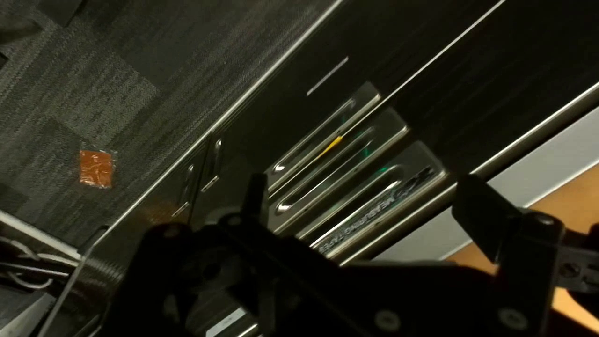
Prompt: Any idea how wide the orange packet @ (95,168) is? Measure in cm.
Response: 12 cm

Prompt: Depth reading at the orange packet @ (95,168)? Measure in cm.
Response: 128 cm

